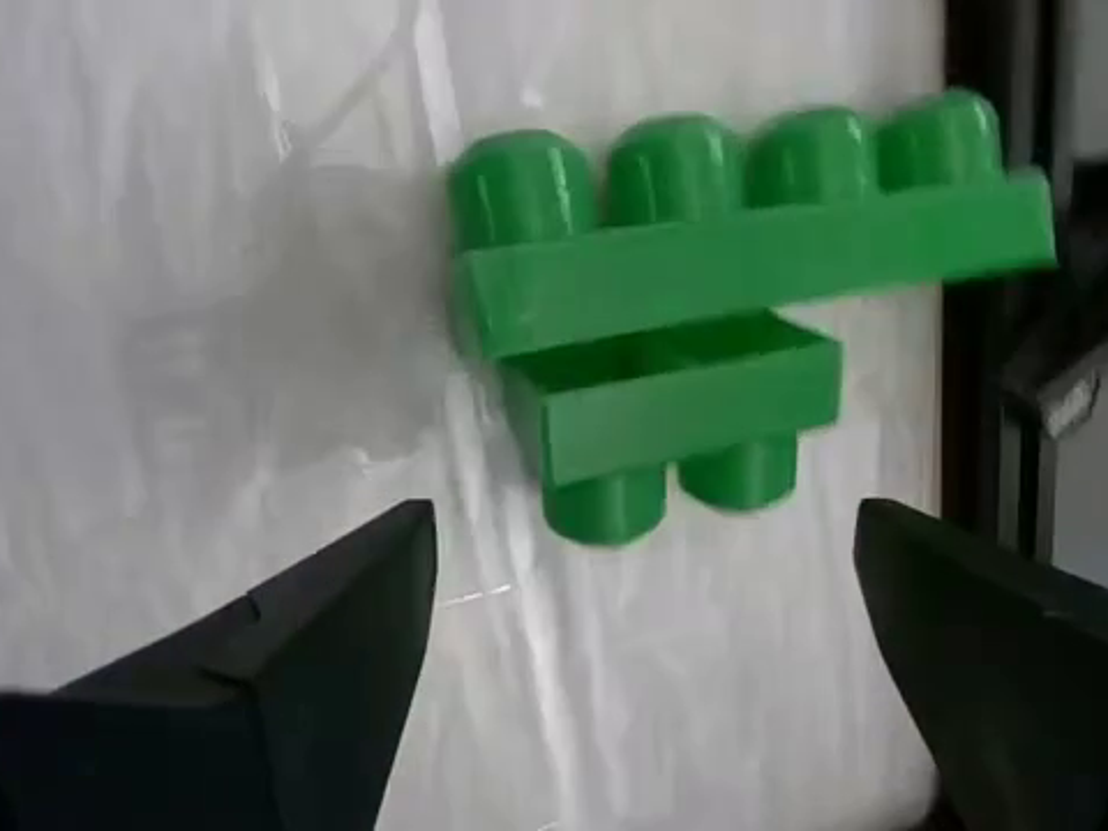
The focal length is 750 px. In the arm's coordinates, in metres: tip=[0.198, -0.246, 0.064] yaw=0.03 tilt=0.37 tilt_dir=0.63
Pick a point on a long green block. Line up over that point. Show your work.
Long green block: pixel (617, 280)
Spot straight below the gripper: (567, 478)
Gap right in the picture ≈ 0.008 m
Gap up in the picture ≈ 0.038 m
Picture right, in the arm's axes = (cos(yaw), sin(yaw)) = (cos(0.03), sin(0.03)) = (1.000, 0.030)
Picture up, in the arm's axes = (-sin(yaw), cos(yaw)) = (-0.030, 1.000)
Move = gap right * picture right + gap up * picture up = 0.008 * (1.000, 0.030) + 0.038 * (-0.030, 1.000) = (0.007, 0.038) m
Target = tip + move = (0.198, -0.246) + (0.007, 0.038) = (0.205, -0.208) m
Distance to move = sqrt(0.007^2 + 0.038^2) = 0.039 m
Lined up already (within 0.02 m)? 0.039 >= 0.02, so no
